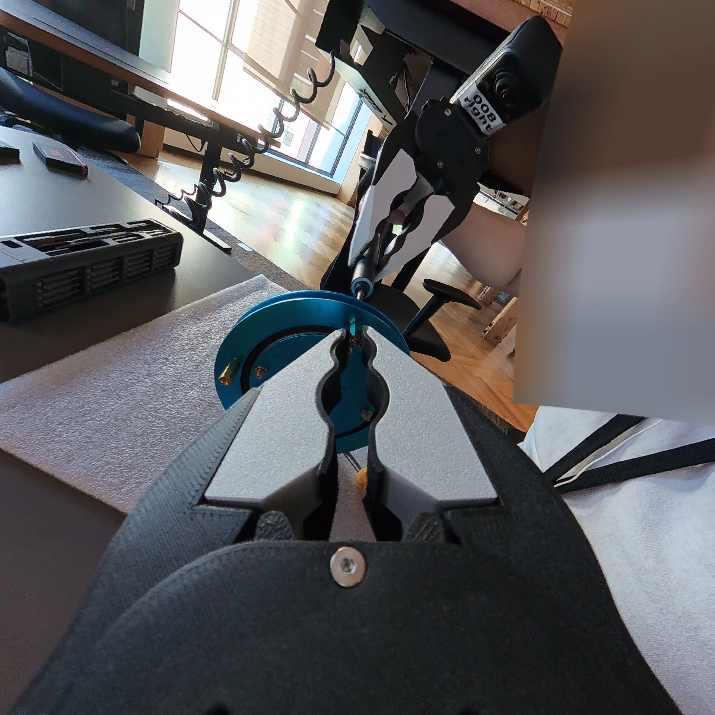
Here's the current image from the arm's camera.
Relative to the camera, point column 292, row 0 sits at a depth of 351.8 centimeters.
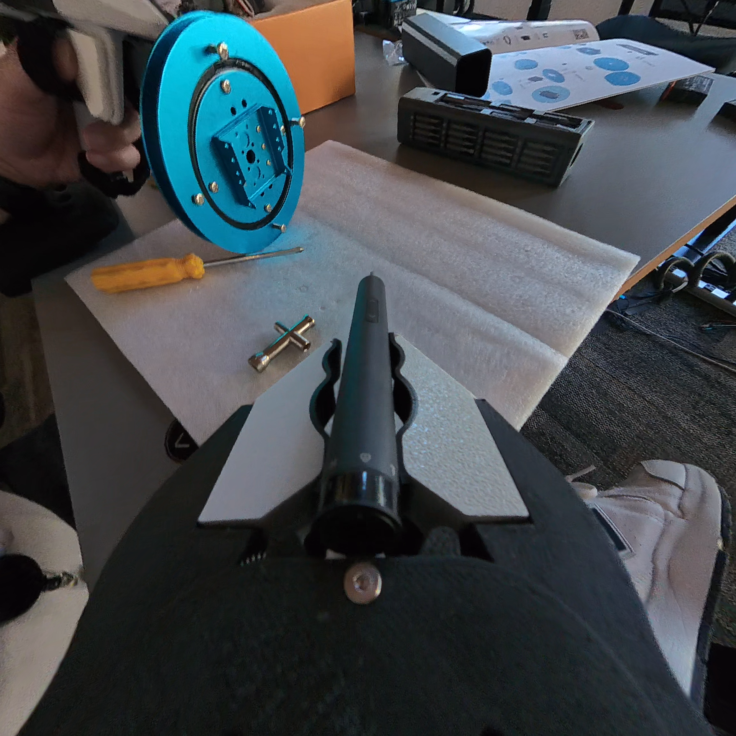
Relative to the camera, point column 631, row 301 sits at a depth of 110.1 centimeters.
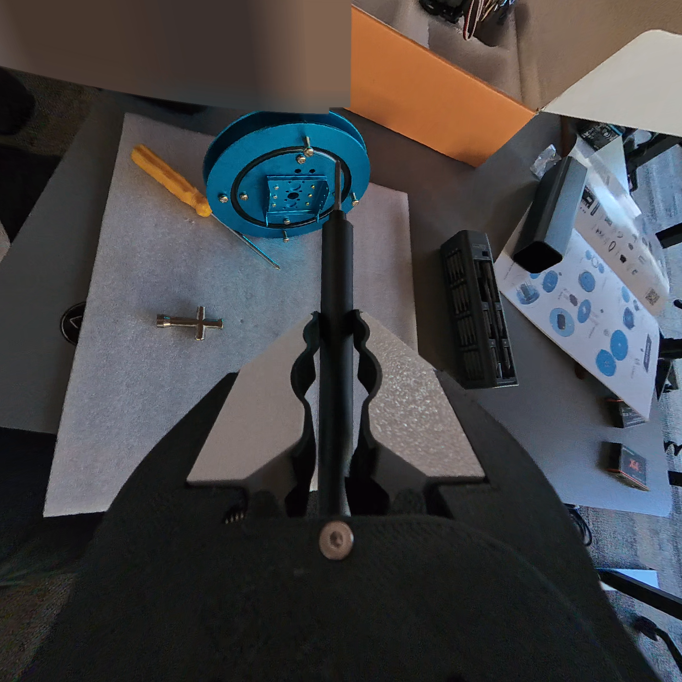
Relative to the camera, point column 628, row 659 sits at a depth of 4.1 centimeters.
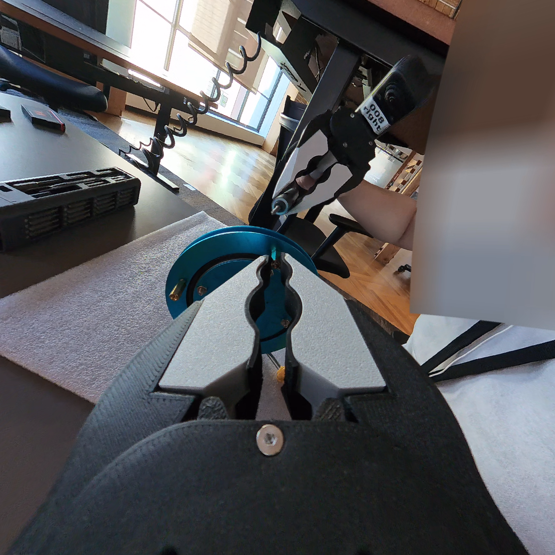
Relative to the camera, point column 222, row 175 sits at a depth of 309.0 centimeters.
